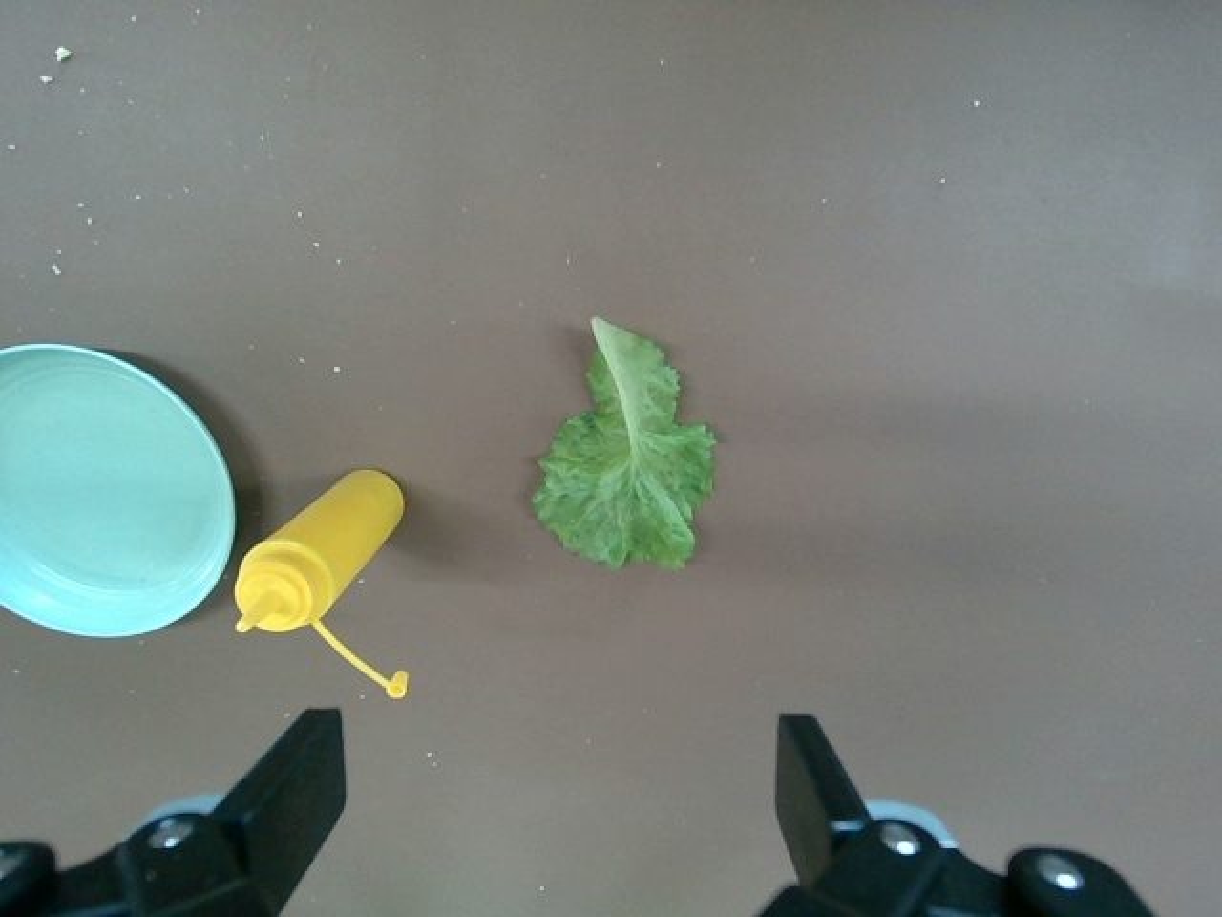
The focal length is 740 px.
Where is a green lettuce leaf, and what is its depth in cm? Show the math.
Position in the image: (625, 469)
Endpoints: (597, 559), (668, 368)
Size in the image = √((668 − 597)² + (559 − 368)²) = 204 px
Physical size ≈ 13.8 cm
Distance = focal length × physical size / size in the image = 740 × 13.8 / 204 = 50.1 cm
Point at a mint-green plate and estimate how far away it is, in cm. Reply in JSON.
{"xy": [117, 491], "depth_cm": 49.0}
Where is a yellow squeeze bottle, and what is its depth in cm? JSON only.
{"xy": [294, 574], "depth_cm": 35.5}
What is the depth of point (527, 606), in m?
0.522
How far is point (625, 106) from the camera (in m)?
0.433
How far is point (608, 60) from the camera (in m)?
0.426
